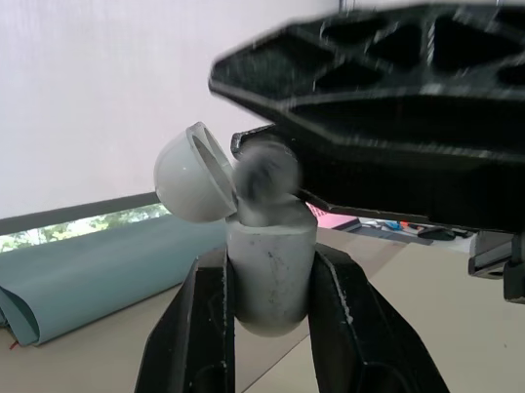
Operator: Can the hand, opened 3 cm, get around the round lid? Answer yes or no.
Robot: Yes.
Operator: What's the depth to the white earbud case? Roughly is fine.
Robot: Roughly 8 cm from the viewpoint.
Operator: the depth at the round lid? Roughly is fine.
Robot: Its depth is about 7 cm.
